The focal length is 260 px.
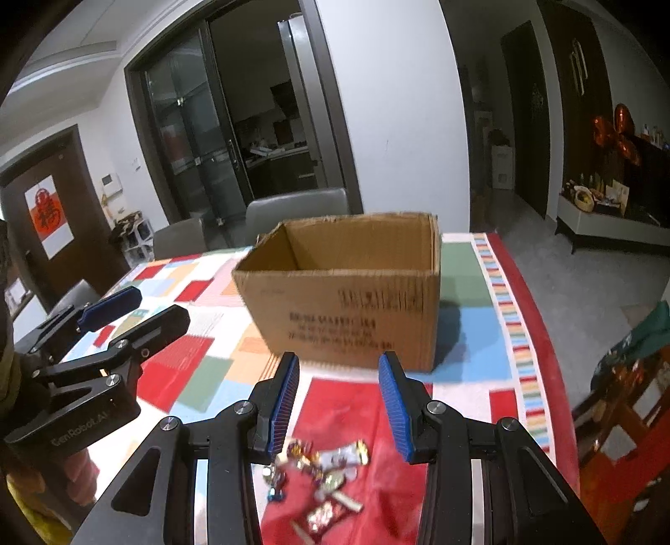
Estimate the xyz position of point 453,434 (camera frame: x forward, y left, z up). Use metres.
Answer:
(0.063, -0.035, -0.044)

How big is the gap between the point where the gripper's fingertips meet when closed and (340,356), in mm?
199

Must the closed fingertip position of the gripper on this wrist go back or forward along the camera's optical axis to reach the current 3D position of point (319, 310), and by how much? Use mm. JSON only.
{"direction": "forward", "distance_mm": 146}

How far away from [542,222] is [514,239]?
0.620 meters

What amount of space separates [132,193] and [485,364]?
2.577 metres

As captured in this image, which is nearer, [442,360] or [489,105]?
[442,360]

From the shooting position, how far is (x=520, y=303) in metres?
0.346

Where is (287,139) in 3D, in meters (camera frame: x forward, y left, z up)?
(3.386, 0.781, 2.251)

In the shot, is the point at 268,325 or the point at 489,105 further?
the point at 489,105

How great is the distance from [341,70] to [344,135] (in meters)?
0.360

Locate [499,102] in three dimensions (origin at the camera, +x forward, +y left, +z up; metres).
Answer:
(2.144, -2.036, 2.367)

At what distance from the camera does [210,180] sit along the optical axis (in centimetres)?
157.5

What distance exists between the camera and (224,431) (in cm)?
6.4

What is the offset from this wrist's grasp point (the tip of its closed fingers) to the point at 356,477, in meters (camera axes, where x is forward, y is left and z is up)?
(0.083, -0.017, -0.155)

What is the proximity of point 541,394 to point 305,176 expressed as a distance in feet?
11.505

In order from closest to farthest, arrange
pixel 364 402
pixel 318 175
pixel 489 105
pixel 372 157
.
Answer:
pixel 364 402 → pixel 372 157 → pixel 318 175 → pixel 489 105

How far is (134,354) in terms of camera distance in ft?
0.301

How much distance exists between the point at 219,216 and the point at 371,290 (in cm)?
187.4

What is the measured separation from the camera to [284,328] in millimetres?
318

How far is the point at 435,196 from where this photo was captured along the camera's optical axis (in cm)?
123.5

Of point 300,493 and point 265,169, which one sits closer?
point 300,493

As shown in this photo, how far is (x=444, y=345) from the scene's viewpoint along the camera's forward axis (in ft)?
1.076

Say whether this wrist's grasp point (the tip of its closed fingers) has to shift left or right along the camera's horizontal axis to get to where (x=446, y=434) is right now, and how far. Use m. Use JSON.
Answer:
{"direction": "right", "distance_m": 0.031}

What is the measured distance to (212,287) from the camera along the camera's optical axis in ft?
1.954

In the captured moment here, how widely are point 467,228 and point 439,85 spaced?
0.792 metres

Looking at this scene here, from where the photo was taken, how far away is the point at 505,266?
42.6cm

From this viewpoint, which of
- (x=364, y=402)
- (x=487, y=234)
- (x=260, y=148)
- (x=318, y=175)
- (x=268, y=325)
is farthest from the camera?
(x=260, y=148)
